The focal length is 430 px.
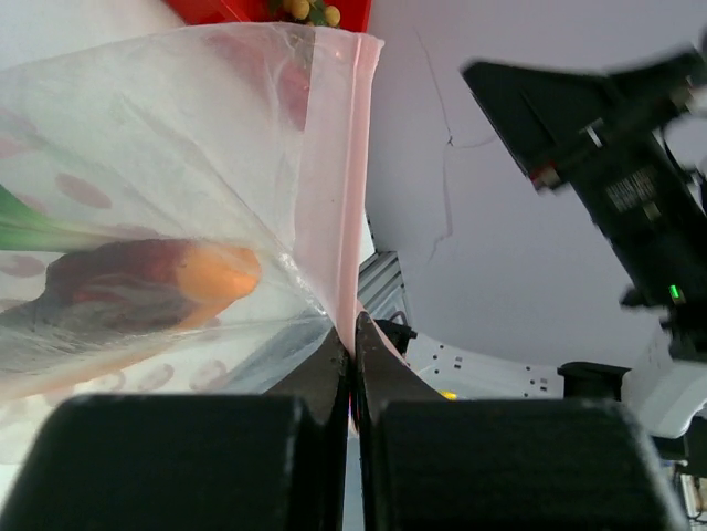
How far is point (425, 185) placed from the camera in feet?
2.617

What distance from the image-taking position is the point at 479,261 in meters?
0.808

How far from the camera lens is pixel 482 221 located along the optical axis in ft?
2.544

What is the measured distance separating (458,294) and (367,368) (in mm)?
789

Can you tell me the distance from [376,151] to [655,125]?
23.30 inches

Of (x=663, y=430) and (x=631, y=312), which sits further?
(x=631, y=312)

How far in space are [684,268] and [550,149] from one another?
119 mm

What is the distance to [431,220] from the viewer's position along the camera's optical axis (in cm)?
82.1

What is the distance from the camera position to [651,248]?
0.287 m

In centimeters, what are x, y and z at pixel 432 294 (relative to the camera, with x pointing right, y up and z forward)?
(15.4, -5.3, 88.6)

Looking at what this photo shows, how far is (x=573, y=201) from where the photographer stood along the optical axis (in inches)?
27.19

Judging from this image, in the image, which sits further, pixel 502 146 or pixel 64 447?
pixel 502 146

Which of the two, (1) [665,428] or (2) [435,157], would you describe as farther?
(2) [435,157]

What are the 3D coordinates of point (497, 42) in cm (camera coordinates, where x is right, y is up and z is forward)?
(21.4, 34.5, 65.3)

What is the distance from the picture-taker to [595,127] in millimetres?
264

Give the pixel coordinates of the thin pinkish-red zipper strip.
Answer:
(359,144)

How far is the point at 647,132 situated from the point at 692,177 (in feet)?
0.166

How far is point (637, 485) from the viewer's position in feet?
0.101
